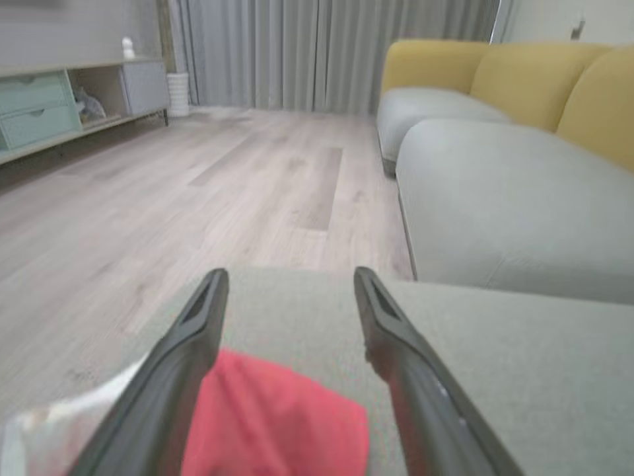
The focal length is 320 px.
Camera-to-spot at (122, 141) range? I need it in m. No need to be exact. 2.2 meters from the camera.
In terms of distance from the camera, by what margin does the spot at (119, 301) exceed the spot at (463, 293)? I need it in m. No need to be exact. 0.5 meters, approximately.
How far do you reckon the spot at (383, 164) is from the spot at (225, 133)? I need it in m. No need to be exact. It comes to 1.2 meters.
